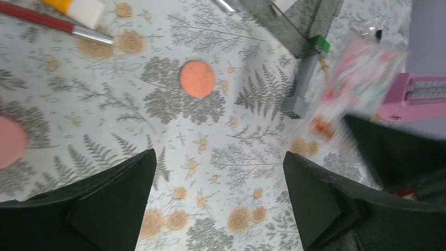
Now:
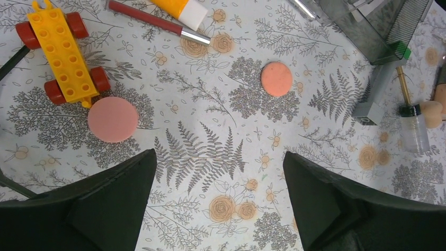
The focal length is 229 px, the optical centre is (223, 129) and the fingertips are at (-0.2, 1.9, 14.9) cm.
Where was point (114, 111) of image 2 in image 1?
out of view
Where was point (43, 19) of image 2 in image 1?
out of view
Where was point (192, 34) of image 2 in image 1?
[87, 32]
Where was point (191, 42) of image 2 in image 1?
[90, 42]
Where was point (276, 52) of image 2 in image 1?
[195, 50]
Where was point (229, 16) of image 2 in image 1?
[136, 10]
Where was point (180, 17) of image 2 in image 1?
[69, 12]
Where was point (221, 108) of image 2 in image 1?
[136, 115]
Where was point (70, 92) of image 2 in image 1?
out of view
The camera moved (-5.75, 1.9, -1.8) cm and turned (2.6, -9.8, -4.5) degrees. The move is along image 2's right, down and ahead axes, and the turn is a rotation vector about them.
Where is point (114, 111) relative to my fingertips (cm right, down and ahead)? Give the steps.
Match in image 1: out of view, so can't triangulate
Depth ≈ 26.8 cm
Right of the camera = (x - centre x) * depth / focal length = (114 - 223) * 26.8 / 229 = -12.8 cm
Down from the camera = (y - centre y) * depth / focal length = (111 - 129) * 26.8 / 229 = -2.1 cm
Offset = (right, down, depth) - fingertips = (-12.8, -2.1, 26.8) - (-0.2, 1.9, 14.9) = (-12.6, -4.0, 11.9) cm
Would closing now pinch that exact spot? no
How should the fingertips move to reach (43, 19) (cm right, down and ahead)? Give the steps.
Match in image 1: out of view, so can't triangulate
Depth ≈ 23.4 cm
Right of the camera ≈ -18.6 cm
Down from the camera ≈ -11.4 cm
Offset = (right, down, depth) - fingertips = (-18.6, -11.4, 23.4) - (-0.2, 1.9, 14.9) = (-18.4, -13.3, 8.5) cm
Would closing now pinch that exact spot? no
